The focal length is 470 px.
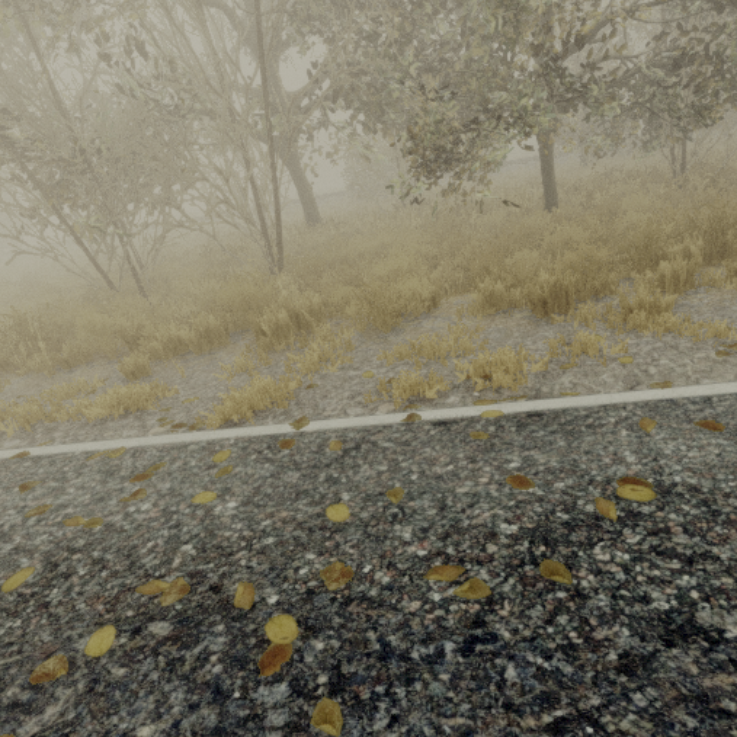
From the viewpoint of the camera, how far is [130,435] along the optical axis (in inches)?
160

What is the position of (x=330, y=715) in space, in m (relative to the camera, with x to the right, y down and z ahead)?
(-0.11, 1.04, 1.33)

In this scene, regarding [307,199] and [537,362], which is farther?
[307,199]

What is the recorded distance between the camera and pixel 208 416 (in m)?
3.94

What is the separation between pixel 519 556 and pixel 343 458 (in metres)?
1.27

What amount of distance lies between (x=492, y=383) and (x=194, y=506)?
7.71 ft

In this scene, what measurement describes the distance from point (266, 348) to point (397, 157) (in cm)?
1058

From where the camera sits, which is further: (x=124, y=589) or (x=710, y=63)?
(x=710, y=63)

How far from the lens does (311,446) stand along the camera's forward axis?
3.01 metres

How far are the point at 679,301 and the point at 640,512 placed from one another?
3.60 meters

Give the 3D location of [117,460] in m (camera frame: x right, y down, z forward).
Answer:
(-1.76, 0.66, 3.39)

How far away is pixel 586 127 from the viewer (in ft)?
56.0

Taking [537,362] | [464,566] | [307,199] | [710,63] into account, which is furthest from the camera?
[307,199]

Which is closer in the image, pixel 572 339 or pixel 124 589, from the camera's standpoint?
pixel 124 589

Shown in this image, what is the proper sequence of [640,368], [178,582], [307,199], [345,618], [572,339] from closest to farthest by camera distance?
[345,618], [178,582], [640,368], [572,339], [307,199]

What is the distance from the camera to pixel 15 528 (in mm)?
2758

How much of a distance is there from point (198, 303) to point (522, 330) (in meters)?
5.99

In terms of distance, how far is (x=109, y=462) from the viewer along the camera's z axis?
337 cm

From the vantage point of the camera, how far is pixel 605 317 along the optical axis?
454 centimetres

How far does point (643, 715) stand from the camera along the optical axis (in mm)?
1151

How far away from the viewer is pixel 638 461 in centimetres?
218

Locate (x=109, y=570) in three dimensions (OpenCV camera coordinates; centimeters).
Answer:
(-121, 96, 222)

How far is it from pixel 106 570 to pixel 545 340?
12.4 feet
